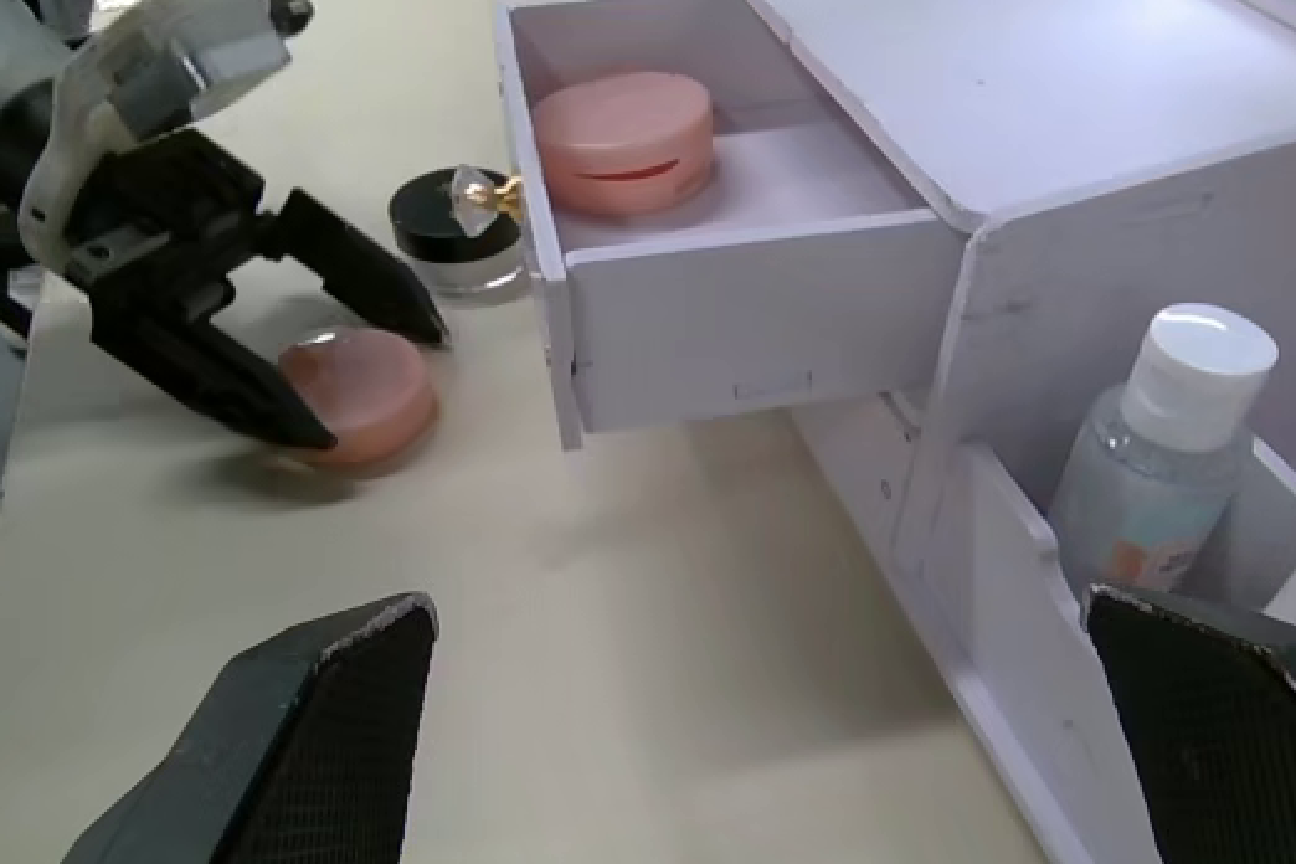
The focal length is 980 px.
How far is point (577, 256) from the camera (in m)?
0.192
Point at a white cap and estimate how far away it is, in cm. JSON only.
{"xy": [1202, 366], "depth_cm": 17.6}
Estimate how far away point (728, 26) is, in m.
0.300
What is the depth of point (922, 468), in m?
0.242
